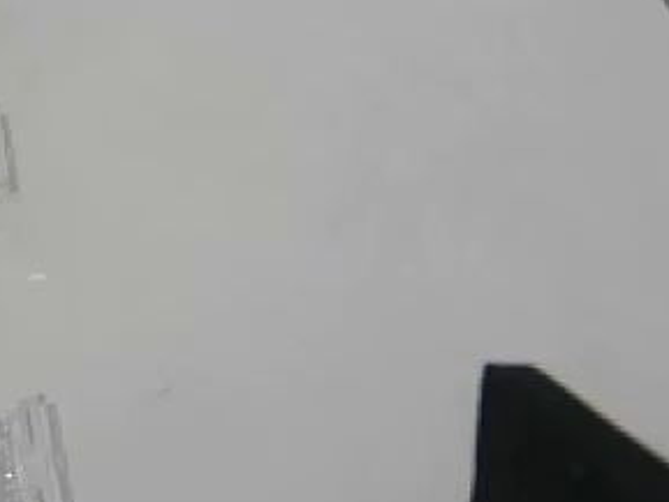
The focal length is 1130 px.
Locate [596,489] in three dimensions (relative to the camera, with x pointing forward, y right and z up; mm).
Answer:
(96, 21, -19)

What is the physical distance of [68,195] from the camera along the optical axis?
1.169 ft

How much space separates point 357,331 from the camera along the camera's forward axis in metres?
0.344

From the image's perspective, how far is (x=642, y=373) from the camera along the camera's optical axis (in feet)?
1.159

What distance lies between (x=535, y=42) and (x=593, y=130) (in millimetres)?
44

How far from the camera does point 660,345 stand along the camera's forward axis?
360mm

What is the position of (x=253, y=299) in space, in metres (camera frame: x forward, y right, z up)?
(0.345, -0.025, -0.015)

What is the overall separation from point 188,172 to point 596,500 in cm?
28.6

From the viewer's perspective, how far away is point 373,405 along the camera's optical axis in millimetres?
331

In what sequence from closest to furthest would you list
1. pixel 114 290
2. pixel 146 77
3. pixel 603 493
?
1. pixel 603 493
2. pixel 114 290
3. pixel 146 77

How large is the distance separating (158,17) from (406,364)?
0.537 ft

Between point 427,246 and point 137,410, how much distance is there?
0.109 metres

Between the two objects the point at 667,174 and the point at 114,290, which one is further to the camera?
the point at 667,174

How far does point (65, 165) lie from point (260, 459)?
0.119 metres

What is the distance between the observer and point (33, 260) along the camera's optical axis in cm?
34.1

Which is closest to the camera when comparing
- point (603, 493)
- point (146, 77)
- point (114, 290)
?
point (603, 493)

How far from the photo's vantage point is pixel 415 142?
0.393 m

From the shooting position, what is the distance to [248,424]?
32.1 centimetres

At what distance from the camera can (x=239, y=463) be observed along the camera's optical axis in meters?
0.314

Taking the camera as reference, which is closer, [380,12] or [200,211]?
[200,211]

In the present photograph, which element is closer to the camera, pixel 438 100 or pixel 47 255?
pixel 47 255

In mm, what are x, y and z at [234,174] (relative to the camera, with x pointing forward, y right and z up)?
(371, -33, 25)

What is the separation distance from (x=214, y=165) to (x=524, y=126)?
0.364ft
